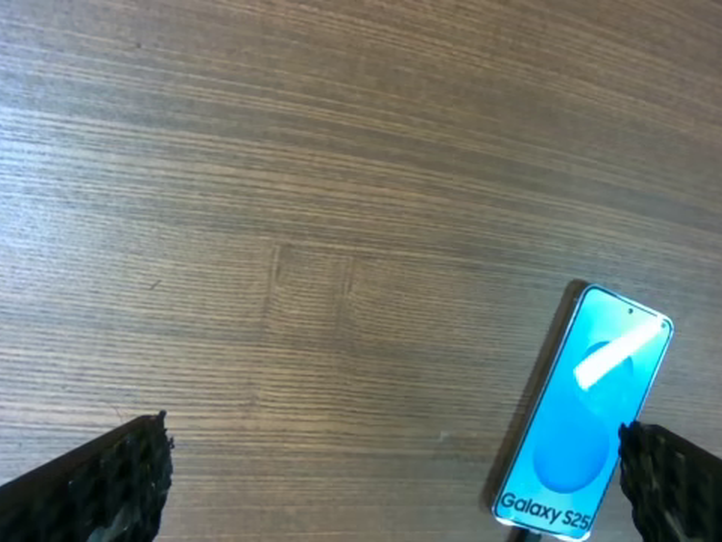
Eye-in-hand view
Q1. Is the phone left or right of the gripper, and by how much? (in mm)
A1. 121 mm to the right

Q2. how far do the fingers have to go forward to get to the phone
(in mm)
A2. about 168 mm

